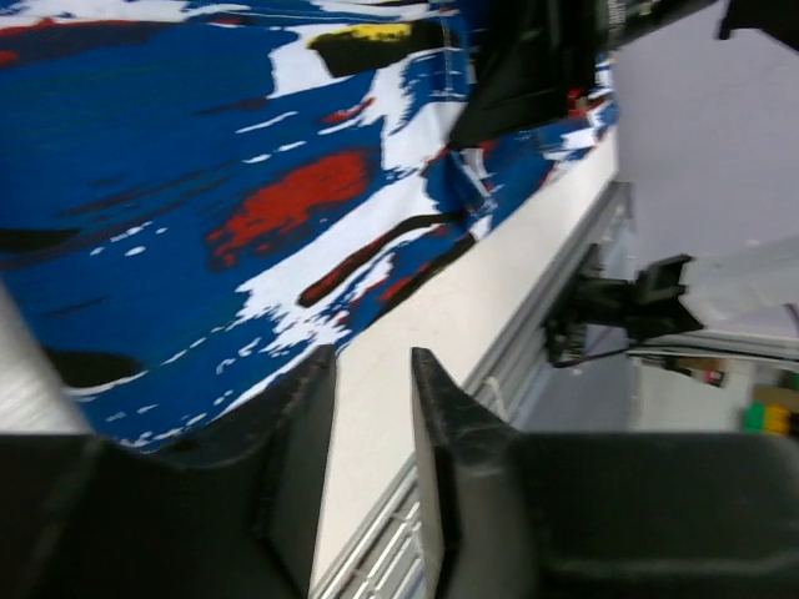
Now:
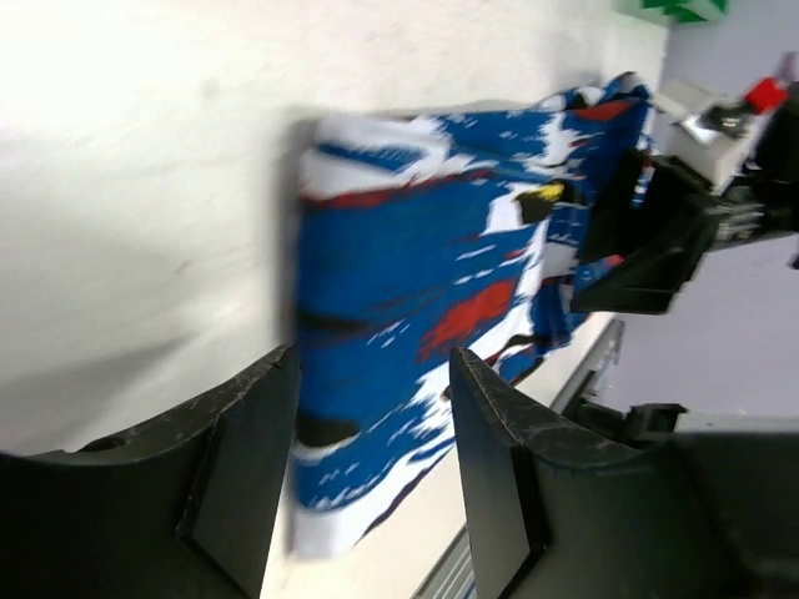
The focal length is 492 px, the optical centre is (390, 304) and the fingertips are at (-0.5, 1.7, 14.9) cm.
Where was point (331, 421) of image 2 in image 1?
[83, 355]
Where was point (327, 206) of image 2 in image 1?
out of view
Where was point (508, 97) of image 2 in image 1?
out of view
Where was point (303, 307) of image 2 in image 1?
out of view
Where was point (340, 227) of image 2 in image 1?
out of view
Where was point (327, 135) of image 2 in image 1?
out of view
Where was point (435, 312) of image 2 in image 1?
[217, 204]
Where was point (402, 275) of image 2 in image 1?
[123, 158]
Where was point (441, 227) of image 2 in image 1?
[181, 93]
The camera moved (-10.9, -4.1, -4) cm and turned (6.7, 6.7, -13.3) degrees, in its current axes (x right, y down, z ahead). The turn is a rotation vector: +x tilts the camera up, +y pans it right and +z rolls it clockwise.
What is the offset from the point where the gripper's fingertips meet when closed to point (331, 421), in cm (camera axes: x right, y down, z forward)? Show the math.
Match in image 1: (83, 355)
Lens distortion: small
Without the rotation = (83, 355) rotated by (-6.7, -6.7, 13.3) degrees = (-18, 334)
Disparity in x = -18 - 331 = -349 px
Pixels from centre = -18 - 390 = -408 px
Depth = (focal length · move right - pixels from centre · move ahead) / disparity = (492 · (-10.9) - (-408) · (-4)) / (-349) = (-5362.8 - 1632) / (-349) = -6994.8 / (-349) = 20.0 cm
Right of the camera = (x - centre x) · depth / focal length = (331 - 390) · 20.0 / 492 = -2.4 cm
Down from the camera = (y - centre y) · depth / focal length = (421 - 304) · 20.0 / 492 = 4.8 cm
From the fingertips = (right, down, depth) - fingertips = (-2.4, 4.8, 20.0) - (-0.5, 1.7, 14.9) = (-1.9, 3.1, 5.1) cm
Between the fingers? no
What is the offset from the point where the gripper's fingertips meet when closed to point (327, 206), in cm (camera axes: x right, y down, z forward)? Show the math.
Match in image 1: out of view, so can't triangulate
Depth ≈ 16.9 cm
Right of the camera = (x - centre x) · depth / focal length = (327 - 390) · 16.9 / 492 = -2.2 cm
Down from the camera = (y - centre y) · depth / focal length = (206 - 304) · 16.9 / 492 = -3.4 cm
From the fingertips = (right, down, depth) - fingertips = (-2.2, -3.4, 16.9) - (-0.5, 1.7, 14.9) = (-1.7, -5.1, 2.0) cm
Between the fingers? no
